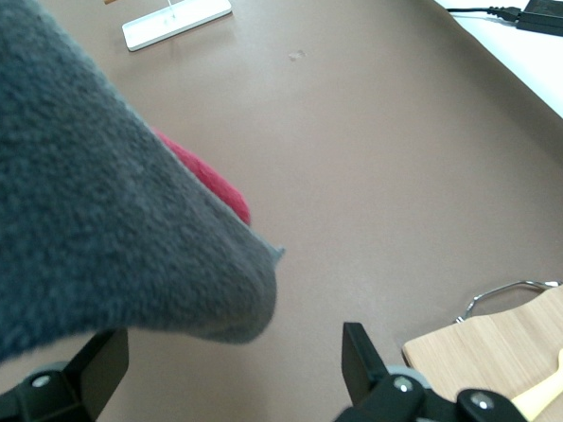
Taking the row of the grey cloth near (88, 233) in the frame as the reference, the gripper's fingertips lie below it.
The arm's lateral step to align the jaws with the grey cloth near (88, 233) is 3 centimeters left.
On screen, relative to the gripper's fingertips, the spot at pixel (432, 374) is lower.
